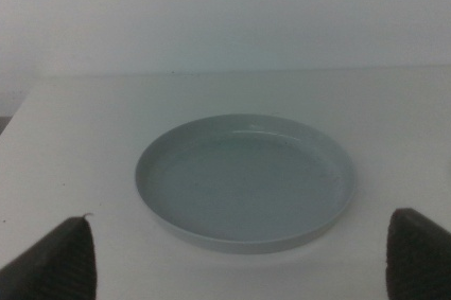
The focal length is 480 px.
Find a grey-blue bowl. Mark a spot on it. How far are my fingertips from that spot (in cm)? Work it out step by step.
Where the fingertips would meet: pixel (241, 250), depth ≈ 11.9 cm
Grey-blue bowl: pixel (247, 180), depth ≈ 41.8 cm
Forward = object depth - fingertip depth = 41.8 - 11.9 = 29.9 cm
Right of the fingertips ≈ 1.5 cm
Down from the fingertips ≈ 1.7 cm
Total distance = √(forward² + right² + down²) = √(29.9² + 1.5² + 1.7²) = 30.0 cm
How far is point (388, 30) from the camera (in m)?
0.619
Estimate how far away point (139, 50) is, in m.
0.609
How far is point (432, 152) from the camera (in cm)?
45.8
